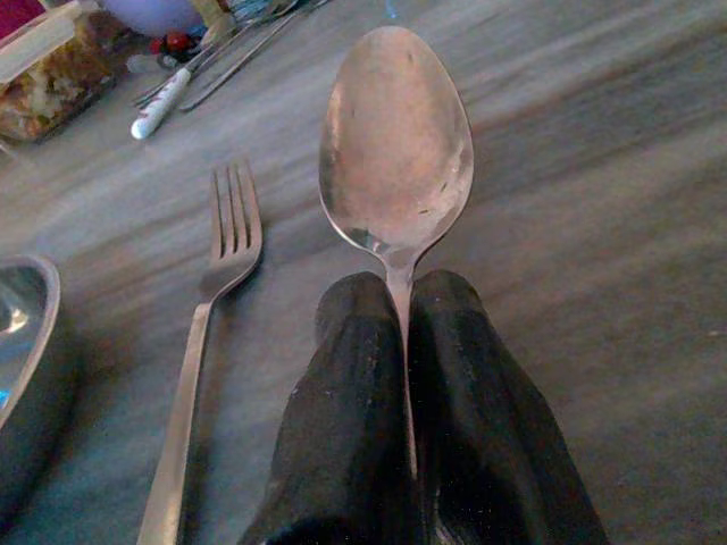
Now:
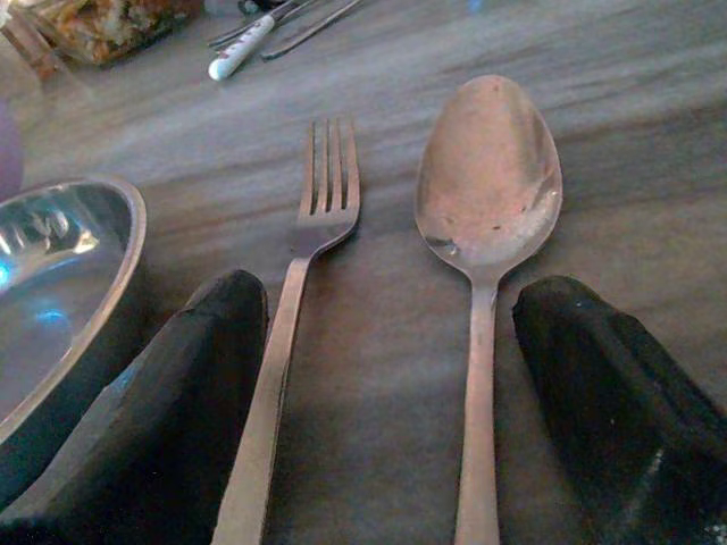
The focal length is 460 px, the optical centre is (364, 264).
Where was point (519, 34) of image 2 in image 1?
hidden
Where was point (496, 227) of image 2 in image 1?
moved
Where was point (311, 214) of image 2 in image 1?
[221, 256]
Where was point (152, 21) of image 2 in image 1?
[79, 89]
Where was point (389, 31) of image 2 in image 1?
[291, 67]
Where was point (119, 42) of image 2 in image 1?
[50, 115]
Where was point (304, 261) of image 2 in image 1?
[208, 304]
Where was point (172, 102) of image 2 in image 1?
[102, 167]
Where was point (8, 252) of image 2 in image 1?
out of view
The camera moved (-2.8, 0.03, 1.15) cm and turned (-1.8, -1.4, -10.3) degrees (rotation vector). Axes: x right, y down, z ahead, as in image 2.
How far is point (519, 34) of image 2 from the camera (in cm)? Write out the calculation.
Match in image 1: hidden, so can't triangulate
Depth ≈ 20.1 cm
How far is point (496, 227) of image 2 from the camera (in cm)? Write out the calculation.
Match in image 1: it moved, so can't triangulate
Depth ≈ 12.2 cm
